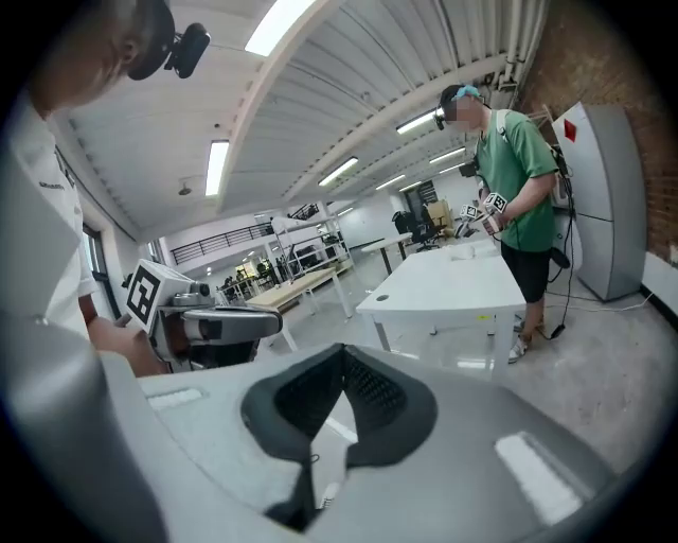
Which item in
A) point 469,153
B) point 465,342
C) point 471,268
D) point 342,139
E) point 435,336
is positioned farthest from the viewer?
point 469,153

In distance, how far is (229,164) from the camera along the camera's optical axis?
1866 mm

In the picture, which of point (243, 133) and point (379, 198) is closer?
point (243, 133)

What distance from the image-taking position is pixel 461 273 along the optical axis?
0.627 m

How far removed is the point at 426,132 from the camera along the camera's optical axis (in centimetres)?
306.0

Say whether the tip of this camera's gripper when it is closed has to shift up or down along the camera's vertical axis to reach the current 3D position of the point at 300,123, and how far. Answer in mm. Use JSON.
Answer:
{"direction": "up", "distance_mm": 2290}

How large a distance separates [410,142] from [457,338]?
4.618 meters

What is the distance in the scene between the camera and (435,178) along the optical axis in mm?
5033

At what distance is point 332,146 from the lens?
113.83 inches

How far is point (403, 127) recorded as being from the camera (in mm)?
2243

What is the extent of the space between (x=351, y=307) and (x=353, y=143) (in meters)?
3.124

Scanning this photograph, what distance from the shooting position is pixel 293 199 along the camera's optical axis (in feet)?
15.209

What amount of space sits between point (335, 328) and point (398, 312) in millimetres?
1803

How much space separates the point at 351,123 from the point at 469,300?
3318mm

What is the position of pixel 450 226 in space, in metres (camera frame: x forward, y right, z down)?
(4.770, 3.547, -1.347)

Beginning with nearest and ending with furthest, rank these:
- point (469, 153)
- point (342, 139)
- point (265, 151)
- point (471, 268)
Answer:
1. point (471, 268)
2. point (265, 151)
3. point (342, 139)
4. point (469, 153)

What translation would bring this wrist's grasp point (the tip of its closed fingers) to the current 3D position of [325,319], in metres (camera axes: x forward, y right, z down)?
(2.463, -0.315, 0.828)

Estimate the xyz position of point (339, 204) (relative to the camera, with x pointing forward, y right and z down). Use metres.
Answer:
(5.462, -0.203, -2.202)

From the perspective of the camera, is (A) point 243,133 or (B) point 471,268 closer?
(B) point 471,268

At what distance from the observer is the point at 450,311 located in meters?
0.445

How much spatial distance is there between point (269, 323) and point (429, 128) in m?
4.887

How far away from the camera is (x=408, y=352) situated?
1.259m

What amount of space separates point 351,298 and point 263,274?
14.169 feet

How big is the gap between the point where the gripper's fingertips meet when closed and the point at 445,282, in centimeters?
66.7

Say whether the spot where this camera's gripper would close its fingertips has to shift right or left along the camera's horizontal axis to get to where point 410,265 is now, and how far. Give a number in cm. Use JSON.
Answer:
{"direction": "right", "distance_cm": 43.6}

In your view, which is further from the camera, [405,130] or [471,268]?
[405,130]

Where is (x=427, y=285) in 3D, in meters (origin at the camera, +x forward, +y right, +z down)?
(0.660, 0.361, 0.085)
